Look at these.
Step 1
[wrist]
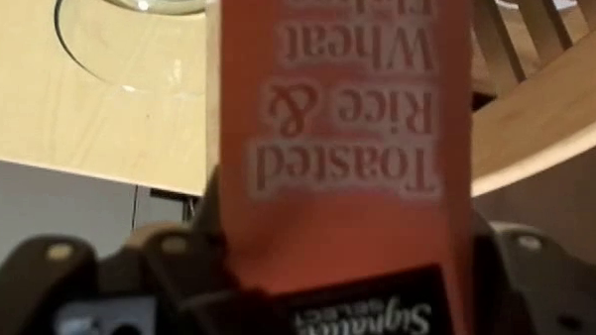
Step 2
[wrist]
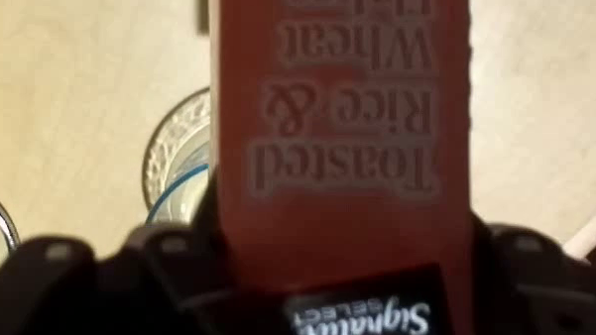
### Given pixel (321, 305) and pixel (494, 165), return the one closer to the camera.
Pixel (321, 305)

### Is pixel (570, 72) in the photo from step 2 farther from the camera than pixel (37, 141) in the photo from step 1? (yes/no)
No

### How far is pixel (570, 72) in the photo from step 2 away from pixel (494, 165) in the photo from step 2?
2.9 inches

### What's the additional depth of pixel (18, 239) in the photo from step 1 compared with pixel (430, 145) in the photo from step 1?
78.6 inches

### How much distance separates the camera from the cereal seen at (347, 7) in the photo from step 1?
5.1 inches

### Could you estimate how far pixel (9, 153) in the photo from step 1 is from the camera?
29.9 inches

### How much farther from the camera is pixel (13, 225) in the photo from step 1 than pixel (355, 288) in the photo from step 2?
79.2 inches

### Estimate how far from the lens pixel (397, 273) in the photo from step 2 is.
5.1 inches

